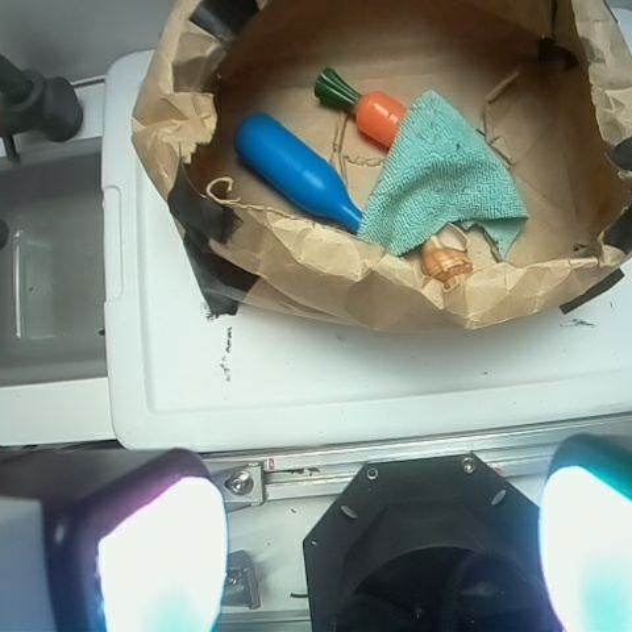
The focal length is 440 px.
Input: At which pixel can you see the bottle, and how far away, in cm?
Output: (295, 173), 28.0 centimetres
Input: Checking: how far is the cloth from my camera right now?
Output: 27.7 centimetres
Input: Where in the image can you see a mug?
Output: not in view
